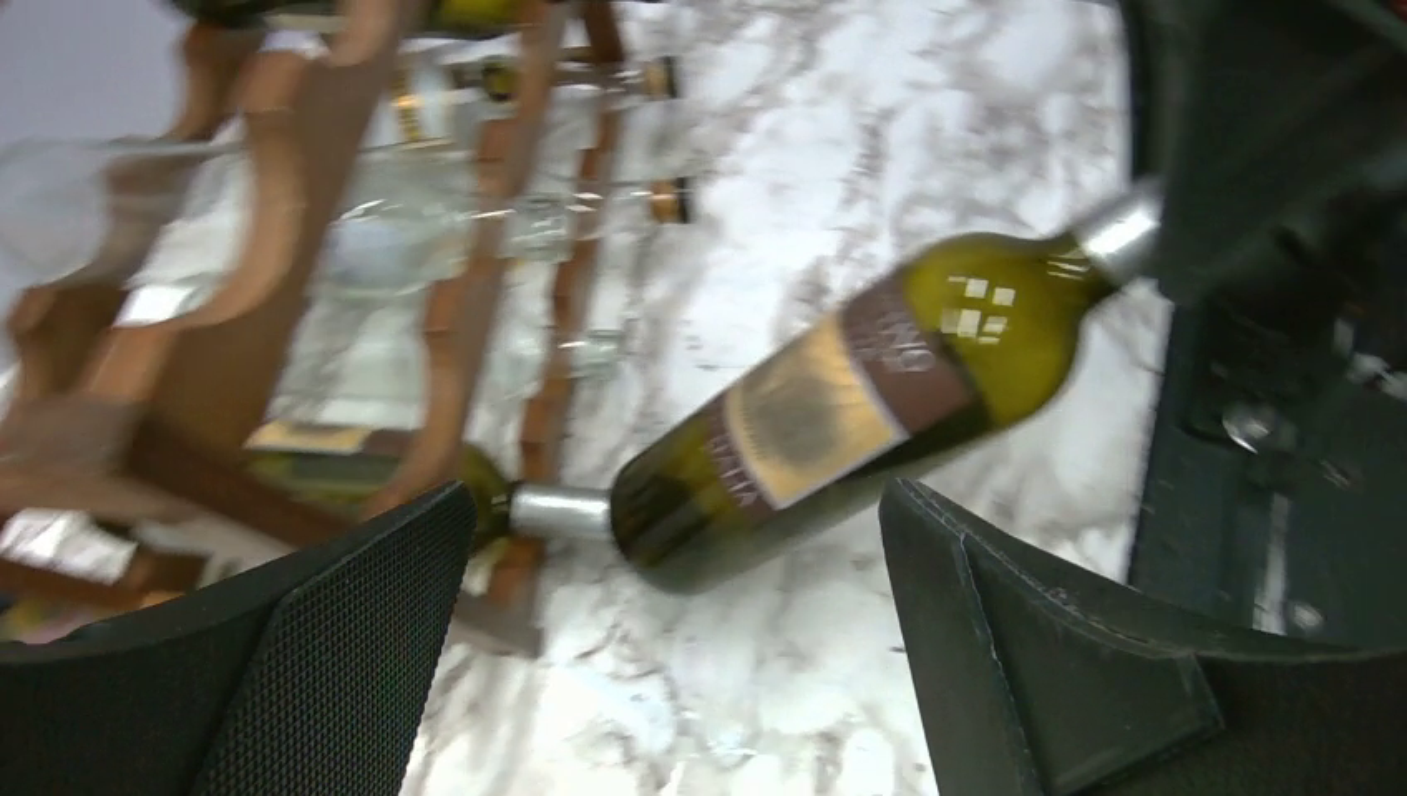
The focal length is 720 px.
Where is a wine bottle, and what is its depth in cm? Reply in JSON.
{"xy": [934, 360], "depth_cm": 24.2}
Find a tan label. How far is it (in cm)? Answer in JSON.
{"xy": [861, 382], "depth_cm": 25.2}
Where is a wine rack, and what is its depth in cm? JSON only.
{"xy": [138, 405], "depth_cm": 15.0}
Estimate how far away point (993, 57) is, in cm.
53.7
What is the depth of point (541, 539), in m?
0.387
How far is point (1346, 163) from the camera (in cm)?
18.9
